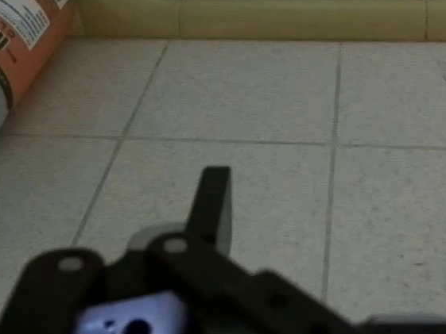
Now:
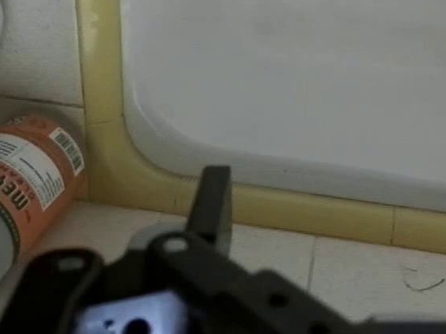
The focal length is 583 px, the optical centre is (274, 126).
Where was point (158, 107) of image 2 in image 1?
out of view
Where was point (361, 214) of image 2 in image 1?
[388, 11]
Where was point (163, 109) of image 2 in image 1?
out of view
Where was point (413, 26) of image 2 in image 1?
out of view
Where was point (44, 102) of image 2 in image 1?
out of view
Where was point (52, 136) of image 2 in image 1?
out of view
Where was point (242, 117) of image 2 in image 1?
out of view
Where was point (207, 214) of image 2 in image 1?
on the gripper
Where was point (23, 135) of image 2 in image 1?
out of view
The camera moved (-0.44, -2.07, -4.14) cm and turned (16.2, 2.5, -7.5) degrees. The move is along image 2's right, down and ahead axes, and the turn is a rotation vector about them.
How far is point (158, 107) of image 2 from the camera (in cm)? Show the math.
Match in image 1: out of view, so can't triangulate
Depth ≈ 40.4 cm
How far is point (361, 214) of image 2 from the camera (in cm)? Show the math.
Match in image 1: (388, 11)
Lens distortion: small
With the camera's turn undone = (388, 11) rotated by (-16.2, -2.5, 7.5) degrees = (364, 191)
Shift in y = 191 - 214 = -23 px
Pixels from centre = 191 - 126 = 65 px
Depth = (focal length × move down - pixels from centre × move ahead) / shift = (583 × (-2.07) - 65 × (-4.14)) / (-23) = (-1206.81 - (-269.1)) / (-23) = -937.71 / (-23) = 40.8 cm
